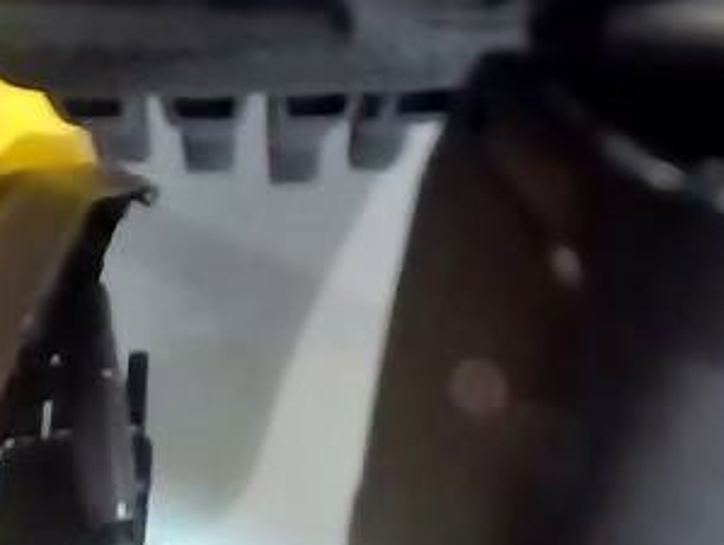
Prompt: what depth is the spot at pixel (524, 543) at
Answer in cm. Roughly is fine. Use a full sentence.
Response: The distance from the camera to the spot at pixel (524, 543) is 5 cm.

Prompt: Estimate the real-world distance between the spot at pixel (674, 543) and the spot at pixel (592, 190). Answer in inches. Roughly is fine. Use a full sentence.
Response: The estimated distance from the spot at pixel (592, 190) to the spot at pixel (674, 543) is 1 in.

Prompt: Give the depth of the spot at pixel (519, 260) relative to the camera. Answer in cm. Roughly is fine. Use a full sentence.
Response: The spot at pixel (519, 260) sits 5 cm from the camera.

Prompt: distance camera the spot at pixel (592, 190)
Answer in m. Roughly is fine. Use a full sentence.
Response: In this image, the depth of the spot at pixel (592, 190) is roughly 0.05 m.

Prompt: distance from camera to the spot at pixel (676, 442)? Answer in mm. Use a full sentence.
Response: From where the picture was taken, the spot at pixel (676, 442) is about 50 mm away.

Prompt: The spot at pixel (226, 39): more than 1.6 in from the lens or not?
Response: Yes

